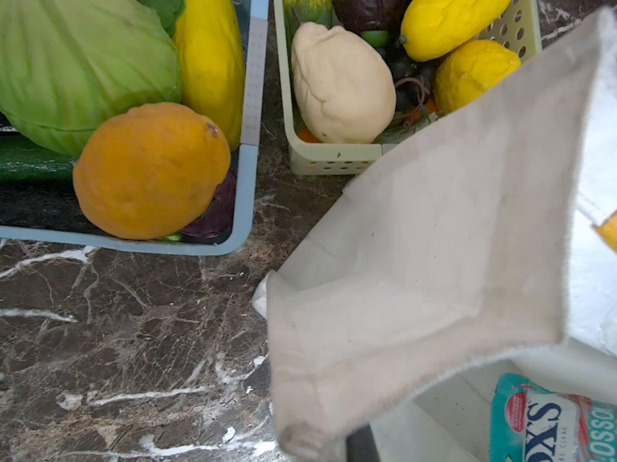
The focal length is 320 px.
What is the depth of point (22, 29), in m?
0.15
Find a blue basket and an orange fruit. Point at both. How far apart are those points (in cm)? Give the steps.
Blue basket: pixel (255, 25), depth ≈ 20.9 cm
Orange fruit: pixel (155, 158), depth ≈ 16.0 cm
Difference across the image ≈ 10.0 cm
Depth difference = 20.9 − 16.0 = 4.9 cm
Total distance = √(difference across the image² + depth difference²) = √(10.0² + 4.9²) = 11.1 cm
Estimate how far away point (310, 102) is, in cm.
22.4
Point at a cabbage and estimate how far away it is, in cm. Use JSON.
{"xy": [75, 51], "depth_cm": 16.1}
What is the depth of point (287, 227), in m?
0.29
